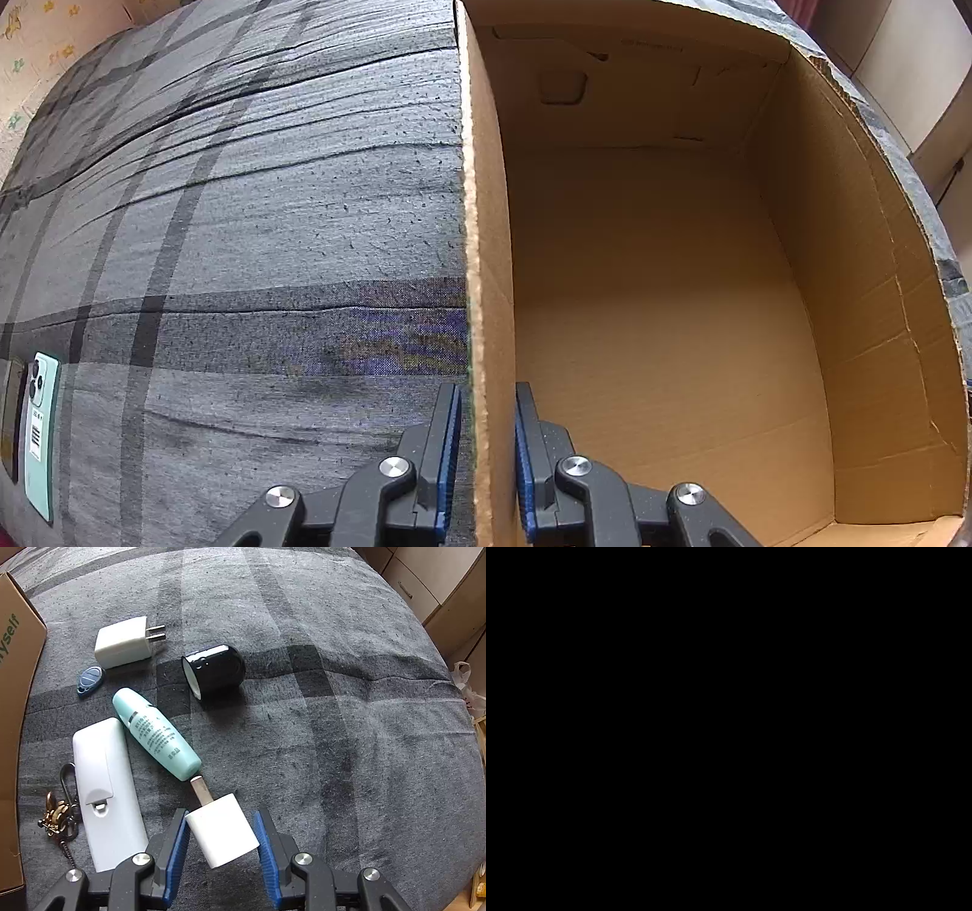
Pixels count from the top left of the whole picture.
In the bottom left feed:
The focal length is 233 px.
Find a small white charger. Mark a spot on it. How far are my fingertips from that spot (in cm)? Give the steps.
Where the fingertips would meet: at (224, 820), depth ≈ 12.9 cm
Small white charger: at (223, 835), depth ≈ 10.1 cm
Forward = object depth - fingertip depth = 10.1 - 12.9 = -2.8 cm
Right of the fingertips ≈ -0.1 cm
Down from the fingertips ≈ 0.0 cm
Total distance = √(forward² + right² + down²) = √((-2.8)² + (-0.1)² + 0.0²) = 2.8 cm
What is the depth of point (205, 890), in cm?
13.8
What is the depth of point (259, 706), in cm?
17.3
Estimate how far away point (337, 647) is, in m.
0.192
